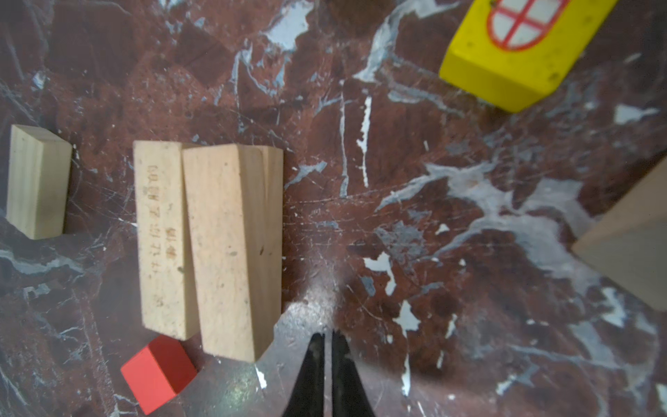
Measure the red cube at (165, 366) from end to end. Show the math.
Physical span ≈ 3.5 cm
Opposite edges: (131, 389), (185, 354)
Span in the image = sqrt((185 - 131)^2 + (389 - 354)^2) = 64 px
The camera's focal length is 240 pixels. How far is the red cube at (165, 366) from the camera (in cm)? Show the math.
Distance from the camera = focal length * physical span / span in the image = 240 * 3.5 / 64 = 13.1 cm
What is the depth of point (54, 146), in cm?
13.8
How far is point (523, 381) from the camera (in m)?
0.088
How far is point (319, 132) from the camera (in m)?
0.100
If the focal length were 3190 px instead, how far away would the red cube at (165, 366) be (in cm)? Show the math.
Distance from the camera = focal length * physical span / span in the image = 3190 * 3.5 / 64 = 174.5 cm
